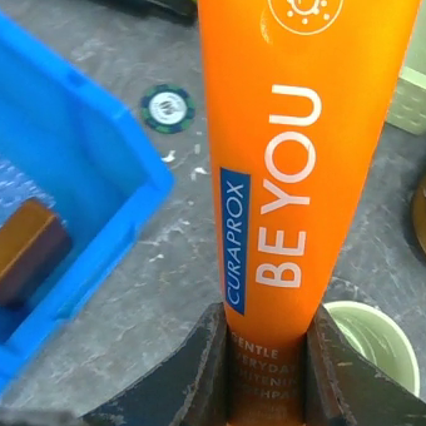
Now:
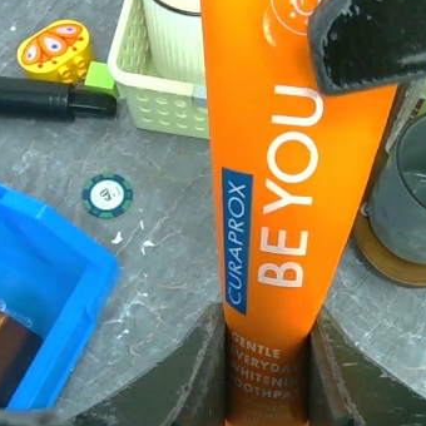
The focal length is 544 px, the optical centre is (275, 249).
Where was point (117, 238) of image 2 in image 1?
[168, 157]
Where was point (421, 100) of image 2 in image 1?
out of view
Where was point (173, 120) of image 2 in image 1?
hidden
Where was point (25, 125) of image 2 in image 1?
[94, 9]
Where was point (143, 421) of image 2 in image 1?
on the gripper
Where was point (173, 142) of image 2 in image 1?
hidden
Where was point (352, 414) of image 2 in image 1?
on the gripper
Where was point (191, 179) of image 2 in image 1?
hidden
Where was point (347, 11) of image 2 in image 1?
moved
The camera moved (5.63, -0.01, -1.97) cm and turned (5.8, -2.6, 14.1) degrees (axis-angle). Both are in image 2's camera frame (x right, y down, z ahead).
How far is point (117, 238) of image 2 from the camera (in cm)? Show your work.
Match in image 1: (168, 157)
Lens distortion: small
Corrected for the turn = (168, 157) rotated by (-5.8, 2.6, -14.1) degrees = (182, 238)
Shift in x = 182 - 117 = 65 px
Pixels from centre = 182 - 275 = -93 px
Depth = (focal length * move right - pixels from centre * move ahead) / shift = (544 * 5.63 - (-93) * (-1.97)) / 65 = (3062.72 - 183.21) / 65 = 2879.51 / 65 = 44.3 cm
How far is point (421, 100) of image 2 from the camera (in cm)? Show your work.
Match in image 1: out of view, so can't triangulate
Estimated depth ≈ 40.9 cm
